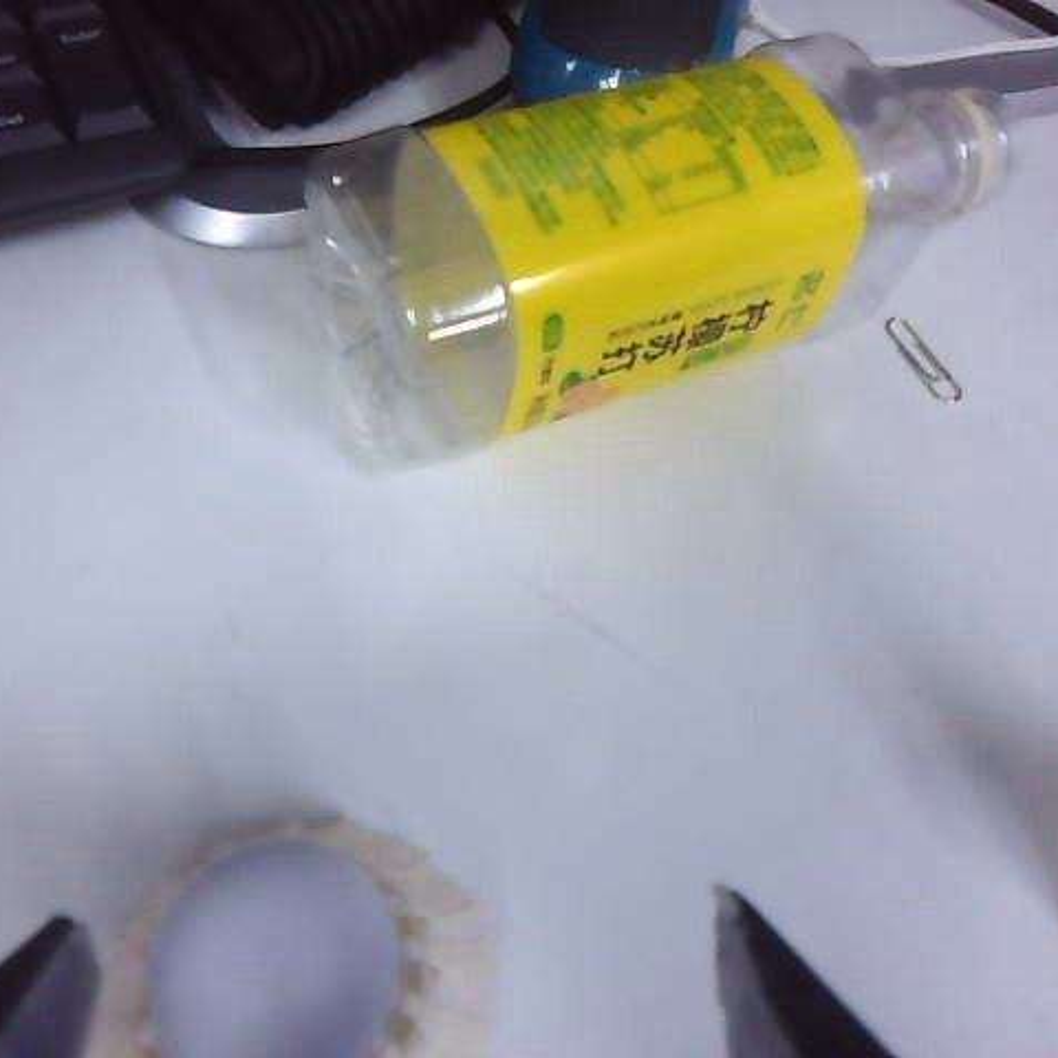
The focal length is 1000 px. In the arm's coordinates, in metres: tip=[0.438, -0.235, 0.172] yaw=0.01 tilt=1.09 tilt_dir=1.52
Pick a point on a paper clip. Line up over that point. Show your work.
Paper clip: at (922, 355)
Spot straight below the gripper: (394, 953)
Offset right in the picture ≈ 0.129 m
Offset up in the picture ≈ 0.165 m
Picture right, in the arm's axes = (cos(yaw), sin(yaw)) = (cos(0.01), sin(0.01)) = (1.000, 0.010)
Picture up, in the arm's axes = (-sin(yaw), cos(yaw)) = (-0.010, 1.000)
Move = offset right * picture right + offset up * picture up = 0.129 * (1.000, 0.010) + 0.165 * (-0.010, 1.000) = (0.127, 0.166) m
Goal = tip + move = (0.438, -0.235) + (0.127, 0.166) = (0.565, -0.069) m
Distance to move = sqrt(0.127^2 + 0.166^2) = 0.209 m
Lined up already (within 0.02 m)? 0.209 >= 0.02, so no
